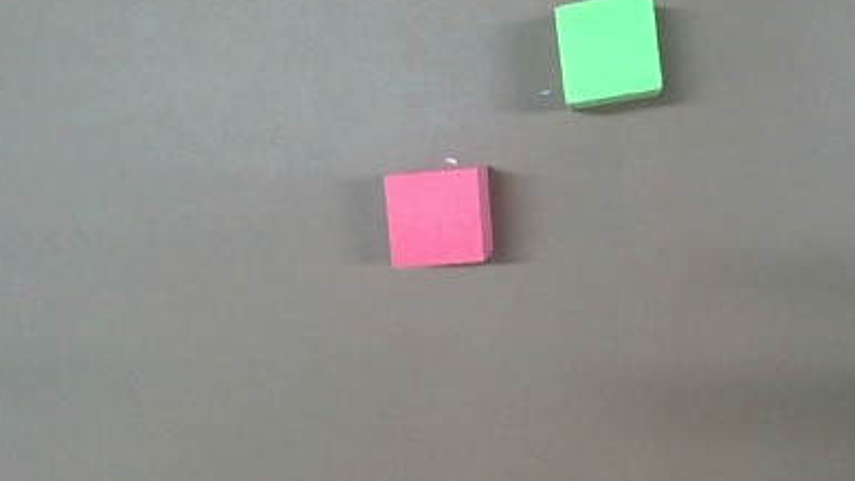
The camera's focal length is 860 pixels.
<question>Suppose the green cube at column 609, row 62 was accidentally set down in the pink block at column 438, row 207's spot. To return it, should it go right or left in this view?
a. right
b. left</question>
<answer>a. right</answer>
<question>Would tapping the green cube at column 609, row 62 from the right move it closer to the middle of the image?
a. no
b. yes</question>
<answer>b. yes</answer>
